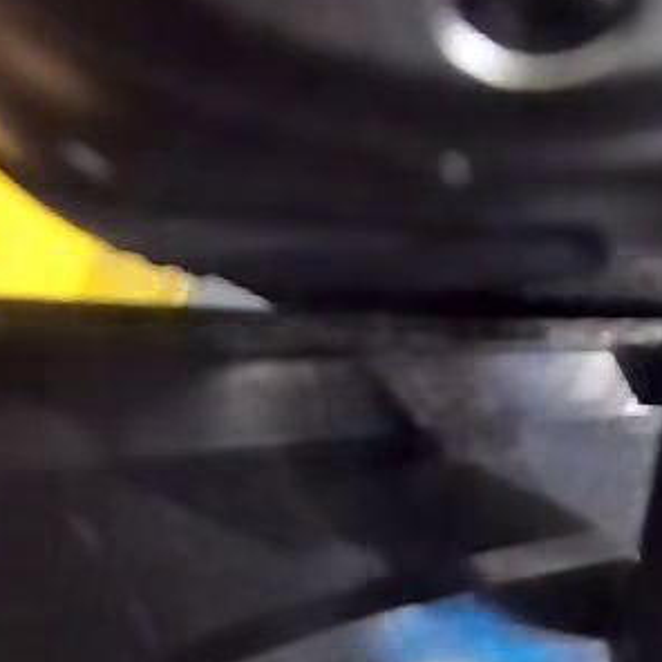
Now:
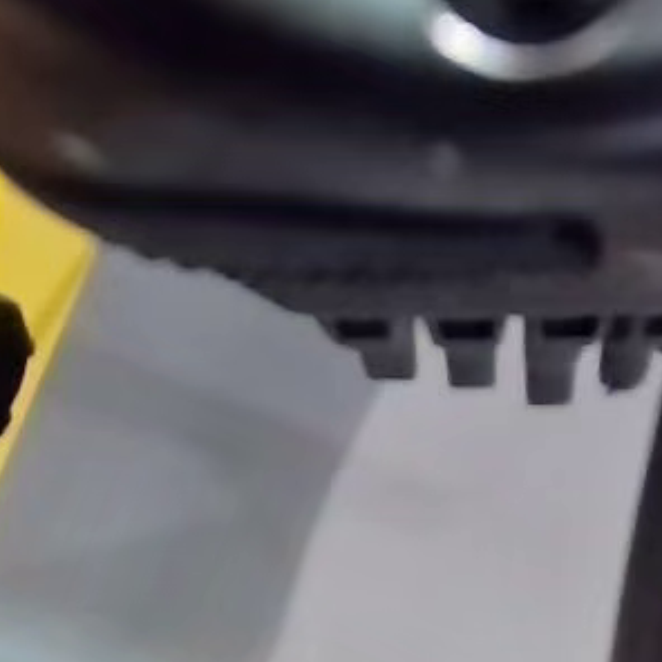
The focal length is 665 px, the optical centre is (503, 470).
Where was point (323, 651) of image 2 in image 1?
hidden
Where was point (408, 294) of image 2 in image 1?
on the gripper
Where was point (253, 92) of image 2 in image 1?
on the gripper
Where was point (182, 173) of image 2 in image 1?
on the gripper
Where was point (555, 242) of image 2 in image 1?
on the gripper
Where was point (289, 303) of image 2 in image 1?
on the gripper
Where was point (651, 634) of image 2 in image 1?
on the gripper
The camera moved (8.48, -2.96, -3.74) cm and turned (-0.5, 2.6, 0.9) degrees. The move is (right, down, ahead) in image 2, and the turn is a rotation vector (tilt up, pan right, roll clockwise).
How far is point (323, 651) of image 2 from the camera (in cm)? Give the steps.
In image 1: hidden, so can't triangulate
Depth by eye ≈ 68.3 cm
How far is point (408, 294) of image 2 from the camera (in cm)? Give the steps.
In image 1: it moves with the camera, so can't triangulate
Depth by eye ≈ 6.9 cm
